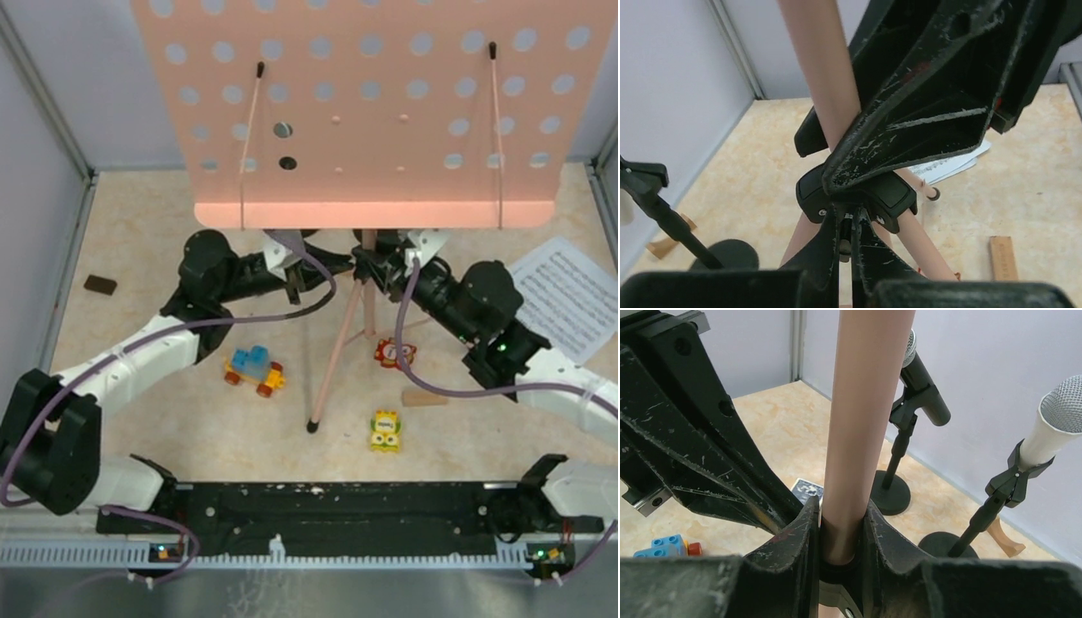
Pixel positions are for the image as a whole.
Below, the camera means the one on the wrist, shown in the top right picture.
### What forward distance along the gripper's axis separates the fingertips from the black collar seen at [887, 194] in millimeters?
roughly 8mm

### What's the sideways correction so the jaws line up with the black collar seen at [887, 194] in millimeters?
right 19mm

